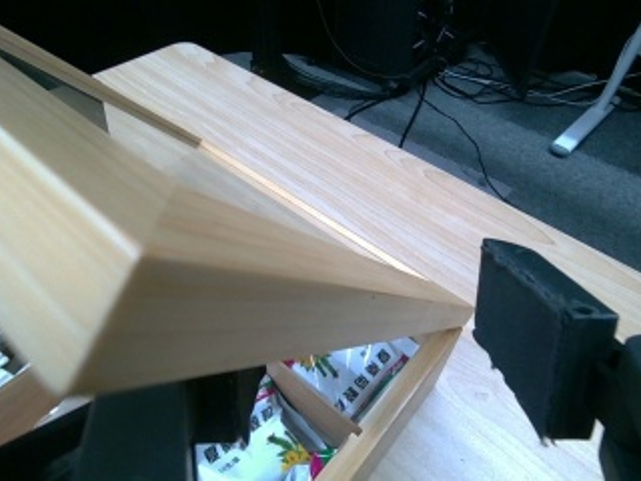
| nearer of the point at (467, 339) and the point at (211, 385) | the point at (211, 385) |
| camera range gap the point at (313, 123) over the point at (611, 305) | 0.157 m |
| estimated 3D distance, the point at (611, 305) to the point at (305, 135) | 0.326 m |
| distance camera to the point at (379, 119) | 1.664 m |
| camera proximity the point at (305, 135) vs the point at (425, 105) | the point at (305, 135) |
